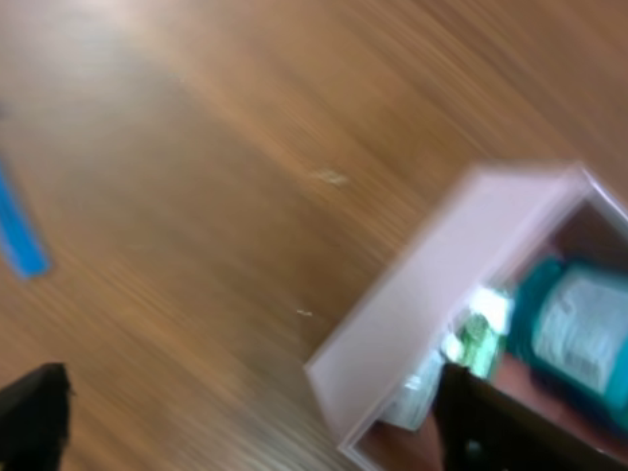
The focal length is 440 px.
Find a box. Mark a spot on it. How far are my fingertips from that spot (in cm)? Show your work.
Where the fingertips would meet: pixel (250, 384), depth ~ 9.5 cm
Box: pixel (518, 213), depth ~ 25.6 cm
Forward = object depth - fingertip depth = 25.6 - 9.5 = 16.1 cm
Right of the fingertips ~ 15.6 cm
Down from the fingertips ~ -4.3 cm
Total distance = sqrt(forward**2 + right**2 + down**2) = sqrt(16.1**2 + 15.6**2 + (-4.3)**2) = 22.8 cm
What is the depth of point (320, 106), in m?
0.298
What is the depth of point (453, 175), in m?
0.313
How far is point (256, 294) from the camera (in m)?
0.312
